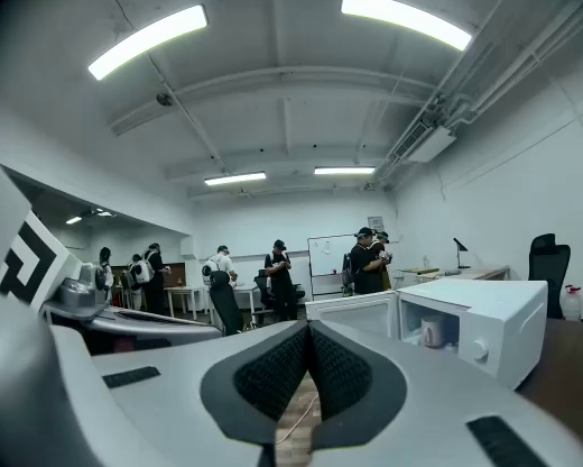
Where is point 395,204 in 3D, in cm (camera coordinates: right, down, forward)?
(289.8, -83.6, 421.7)

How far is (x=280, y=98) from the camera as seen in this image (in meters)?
2.10

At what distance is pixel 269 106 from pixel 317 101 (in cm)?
72.2

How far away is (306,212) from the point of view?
14.347ft

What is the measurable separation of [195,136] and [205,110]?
1.950 feet

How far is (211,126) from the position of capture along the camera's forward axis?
8.159 ft

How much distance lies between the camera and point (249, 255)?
426.8 centimetres

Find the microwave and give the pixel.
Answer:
[496,319]

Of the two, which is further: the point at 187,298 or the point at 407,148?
the point at 187,298

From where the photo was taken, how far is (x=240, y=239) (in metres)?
4.35

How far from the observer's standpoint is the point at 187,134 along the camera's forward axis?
250.9 cm

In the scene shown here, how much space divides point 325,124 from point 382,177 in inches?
79.33

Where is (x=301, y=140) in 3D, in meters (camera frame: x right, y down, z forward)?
(0.155, -1.787, 3.057)

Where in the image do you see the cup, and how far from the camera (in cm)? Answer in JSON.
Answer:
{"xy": [431, 332], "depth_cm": 39.3}

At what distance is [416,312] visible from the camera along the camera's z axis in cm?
51.7

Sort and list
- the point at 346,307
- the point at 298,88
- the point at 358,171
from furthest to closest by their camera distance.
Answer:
the point at 358,171 > the point at 298,88 > the point at 346,307

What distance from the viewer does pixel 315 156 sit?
3279mm

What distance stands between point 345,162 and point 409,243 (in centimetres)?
257.1

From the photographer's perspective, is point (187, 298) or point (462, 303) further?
point (187, 298)
